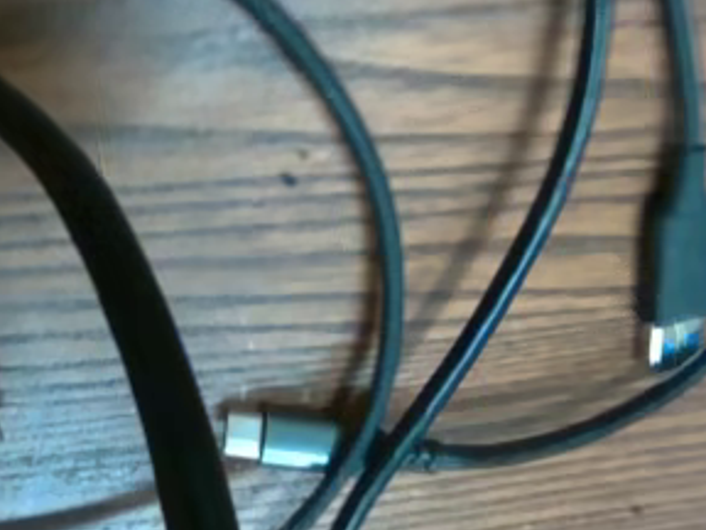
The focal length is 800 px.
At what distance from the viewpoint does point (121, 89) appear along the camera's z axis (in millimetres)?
126

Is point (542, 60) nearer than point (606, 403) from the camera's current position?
Yes

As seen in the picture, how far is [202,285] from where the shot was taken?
0.142m

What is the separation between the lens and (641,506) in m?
0.200

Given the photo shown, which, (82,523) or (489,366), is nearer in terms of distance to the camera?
(82,523)

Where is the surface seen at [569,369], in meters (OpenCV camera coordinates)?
(0.046, 0.023, 0.178)

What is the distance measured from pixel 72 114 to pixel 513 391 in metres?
0.107

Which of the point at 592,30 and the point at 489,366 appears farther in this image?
the point at 489,366

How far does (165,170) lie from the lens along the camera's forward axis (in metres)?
0.133

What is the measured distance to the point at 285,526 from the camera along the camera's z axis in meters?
0.163

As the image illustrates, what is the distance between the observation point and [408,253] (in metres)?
0.155

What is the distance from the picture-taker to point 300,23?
0.436 ft

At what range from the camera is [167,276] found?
0.457 feet

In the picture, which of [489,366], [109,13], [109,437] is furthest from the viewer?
[489,366]

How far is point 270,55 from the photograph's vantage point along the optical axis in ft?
0.436

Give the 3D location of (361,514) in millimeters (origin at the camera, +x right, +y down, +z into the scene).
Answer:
(1, 52, 164)

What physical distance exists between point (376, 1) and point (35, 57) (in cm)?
5.6

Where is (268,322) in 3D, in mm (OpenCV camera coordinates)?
(-16, 11, 149)

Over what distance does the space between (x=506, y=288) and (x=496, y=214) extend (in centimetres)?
1.4

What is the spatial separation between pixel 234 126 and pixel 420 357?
0.200 feet

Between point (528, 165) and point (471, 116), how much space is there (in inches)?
0.63

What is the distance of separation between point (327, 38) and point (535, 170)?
0.161 feet

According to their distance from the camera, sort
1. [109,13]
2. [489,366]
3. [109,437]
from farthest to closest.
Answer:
[489,366] → [109,437] → [109,13]
